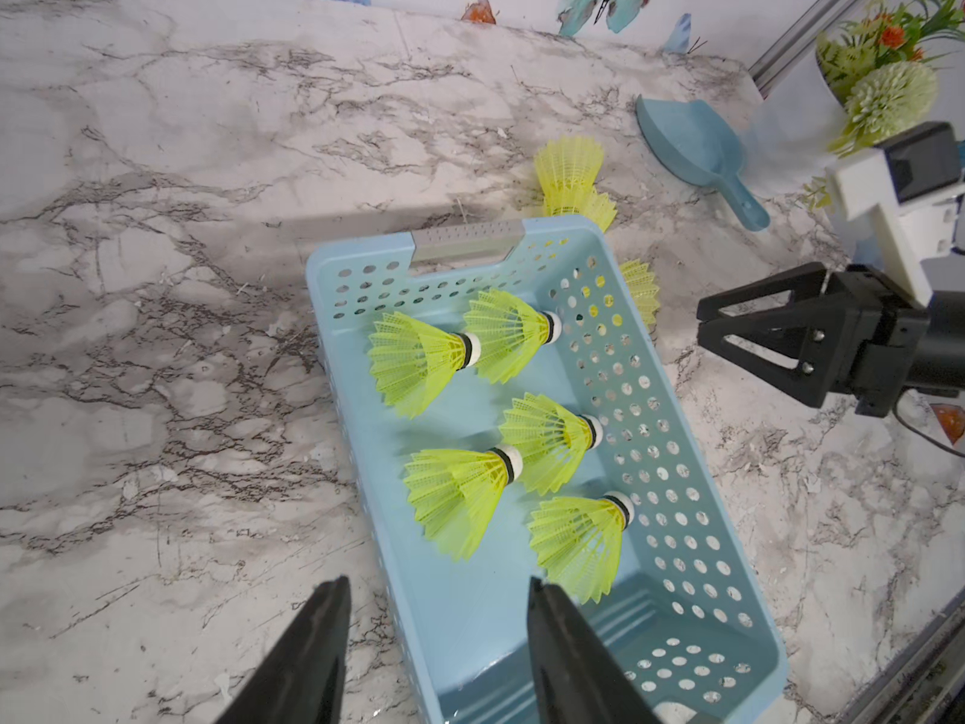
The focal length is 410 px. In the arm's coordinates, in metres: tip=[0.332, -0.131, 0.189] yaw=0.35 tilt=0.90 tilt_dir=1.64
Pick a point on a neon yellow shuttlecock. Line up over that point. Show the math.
Neon yellow shuttlecock: pixel (456, 481)
Going straight down, the gripper lands at: (343, 564)
Gap right in the image ≈ 0.057 m
Gap up in the image ≈ 0.042 m
Image right, in the arm's axes = (cos(yaw), sin(yaw)) = (cos(0.35), sin(0.35)) = (0.939, 0.343)
Image up, in the arm's axes = (-sin(yaw), cos(yaw)) = (-0.343, 0.939)
Move = gap right × image right + gap up × image up = 0.057 × (0.939, 0.343) + 0.042 × (-0.343, 0.939) = (0.039, 0.059) m
Target = tip + move = (0.332, -0.131) + (0.039, 0.059) = (0.371, -0.072) m
Length of the move = √(0.039² + 0.059²) = 0.071 m
Lined up before moving (within 0.02 m)? 0.071 ≥ 0.02, so no
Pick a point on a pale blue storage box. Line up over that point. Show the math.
Pale blue storage box: pixel (685, 627)
Going straight down, the gripper lands at: (343, 564)
Gap right in the image ≈ 0.232 m
Gap up in the image ≈ -0.042 m
Image right, in the arm's axes = (cos(yaw), sin(yaw)) = (cos(0.35), sin(0.35)) = (0.939, 0.343)
Image up, in the arm's axes = (-sin(yaw), cos(yaw)) = (-0.343, 0.939)
Move = gap right × image right + gap up × image up = 0.232 × (0.939, 0.343) + (-0.042) × (-0.343, 0.939) = (0.232, 0.040) m
Target = tip + move = (0.332, -0.131) + (0.232, 0.040) = (0.564, -0.091) m
Length of the move = √(0.232² + 0.040²) = 0.235 m
Lined up before moving (within 0.02 m)? 0.235 ≥ 0.02, so no
